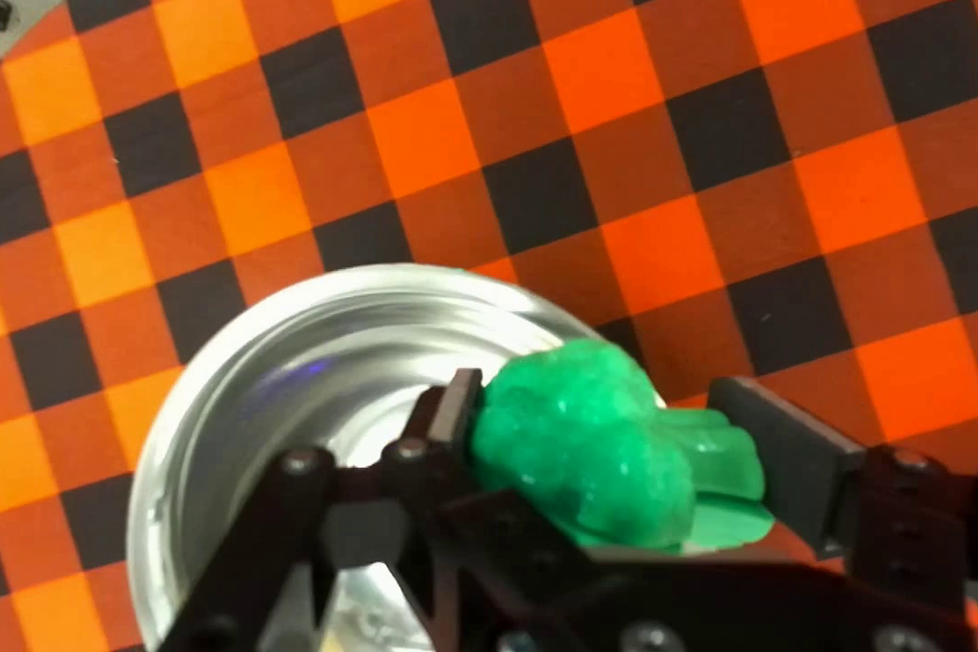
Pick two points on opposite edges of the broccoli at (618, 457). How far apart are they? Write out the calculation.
Real span: about 6.9 cm
Edge pixels: (492, 380), (755, 541)
Span in pixels = sqrt((755 - 492)^2 + (541 - 380)^2) = 308 px
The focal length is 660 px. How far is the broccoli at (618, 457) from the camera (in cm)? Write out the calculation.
Depth = focal length * real span / span in pixels = 660 * 6.9 / 308 = 14.8 cm
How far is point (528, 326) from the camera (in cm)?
21.8
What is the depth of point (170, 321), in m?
0.32
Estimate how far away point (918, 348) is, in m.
0.28
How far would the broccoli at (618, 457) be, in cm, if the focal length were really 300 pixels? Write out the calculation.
Depth = focal length * real span / span in pixels = 300 * 6.9 / 308 = 6.7 cm
